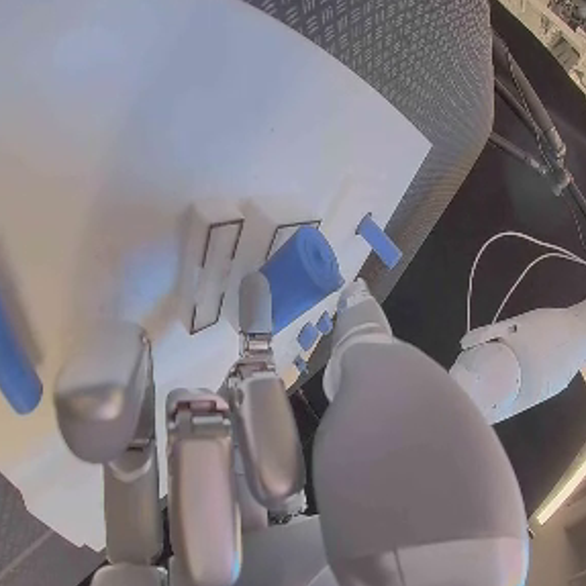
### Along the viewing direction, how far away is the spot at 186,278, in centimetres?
12.3

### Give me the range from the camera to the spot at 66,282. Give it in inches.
3.1

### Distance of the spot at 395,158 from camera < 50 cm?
yes

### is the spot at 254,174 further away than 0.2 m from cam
no

